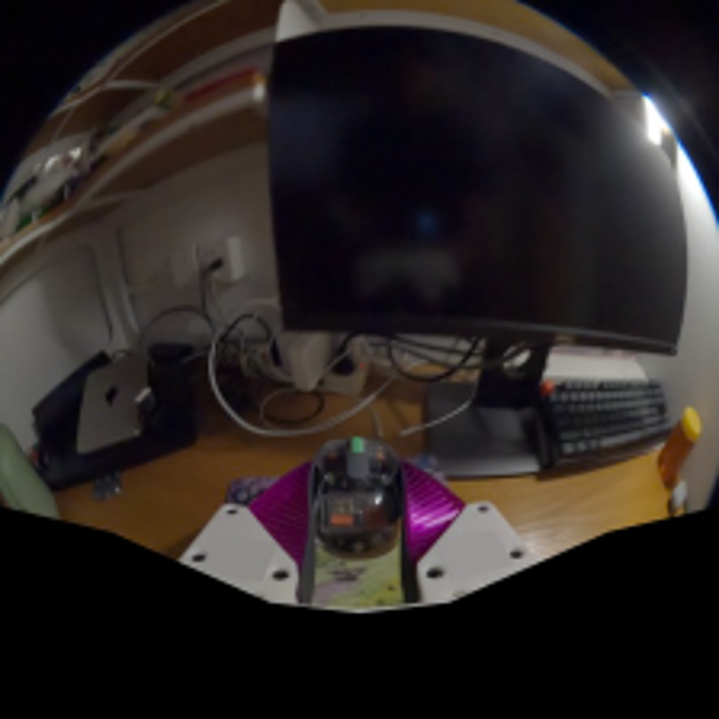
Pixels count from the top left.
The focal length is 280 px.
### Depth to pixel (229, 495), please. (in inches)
approximately 11.5 inches

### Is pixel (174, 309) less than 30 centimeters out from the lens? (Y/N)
N

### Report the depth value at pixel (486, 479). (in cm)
approximately 30.3 centimeters

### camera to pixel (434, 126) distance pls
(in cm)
approximately 15.9 centimeters

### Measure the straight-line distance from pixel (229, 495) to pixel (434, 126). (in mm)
approximately 440 millimeters

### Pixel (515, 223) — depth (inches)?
approximately 7.4 inches

